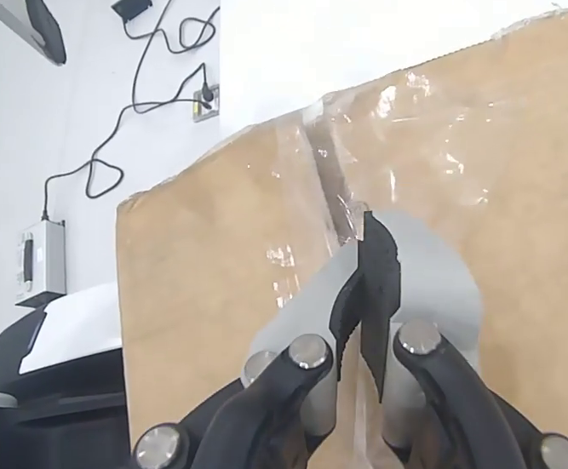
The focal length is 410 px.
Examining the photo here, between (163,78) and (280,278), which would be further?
(163,78)

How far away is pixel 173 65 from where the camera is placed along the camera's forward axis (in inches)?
56.73

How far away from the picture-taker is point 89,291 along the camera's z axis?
836 millimetres

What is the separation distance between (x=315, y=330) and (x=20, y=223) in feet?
5.45

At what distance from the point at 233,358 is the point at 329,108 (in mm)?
112

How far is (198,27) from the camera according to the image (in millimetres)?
1452

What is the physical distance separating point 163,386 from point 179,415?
0.01m

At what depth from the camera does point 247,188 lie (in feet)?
0.61

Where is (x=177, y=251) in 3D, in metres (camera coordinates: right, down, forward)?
(-0.049, 0.008, 0.197)

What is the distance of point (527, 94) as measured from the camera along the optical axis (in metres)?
0.15

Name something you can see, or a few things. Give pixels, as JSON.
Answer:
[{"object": "clear tape", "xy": [324, 168]}]

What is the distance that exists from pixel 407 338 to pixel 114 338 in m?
0.76

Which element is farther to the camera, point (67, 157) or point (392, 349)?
point (67, 157)

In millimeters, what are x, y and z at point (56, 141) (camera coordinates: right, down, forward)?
(-776, -317, 1557)

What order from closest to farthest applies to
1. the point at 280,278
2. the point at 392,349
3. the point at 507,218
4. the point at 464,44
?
the point at 392,349 < the point at 507,218 < the point at 280,278 < the point at 464,44

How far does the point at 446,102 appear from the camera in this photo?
0.16 meters

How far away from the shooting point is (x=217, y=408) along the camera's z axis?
0.268 ft

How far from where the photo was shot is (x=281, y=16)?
0.46 metres
